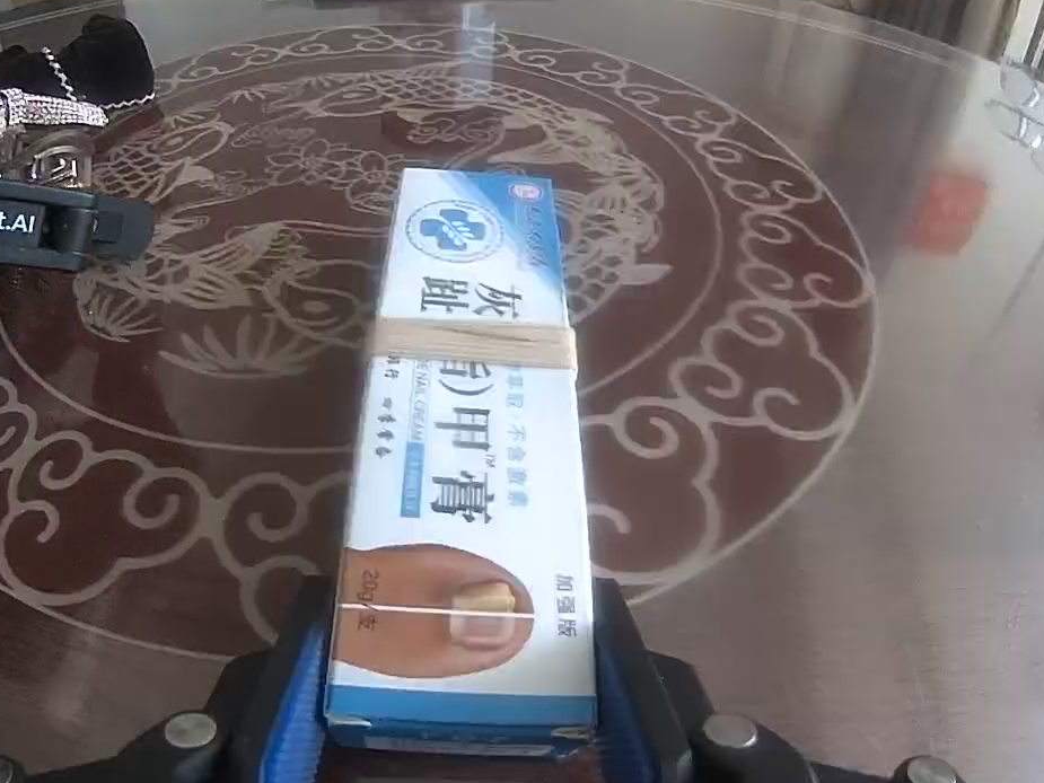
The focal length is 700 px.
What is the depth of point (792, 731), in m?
0.114
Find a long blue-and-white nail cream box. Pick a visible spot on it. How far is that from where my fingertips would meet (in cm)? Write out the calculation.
Where the fingertips would meet: pixel (459, 612), depth ≈ 12.9 cm
Long blue-and-white nail cream box: pixel (471, 438), depth ≈ 12.5 cm
Forward = object depth − fingertip depth = 12.5 − 12.9 = -0.4 cm
Right of the fingertips ≈ 0.2 cm
Down from the fingertips ≈ -3.3 cm
Straight-line distance = √(forward² + right² + down²) = √((-0.4)² + 0.2² + (-3.3)²) = 3.3 cm
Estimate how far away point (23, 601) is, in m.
0.130
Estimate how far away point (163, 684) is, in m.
0.121
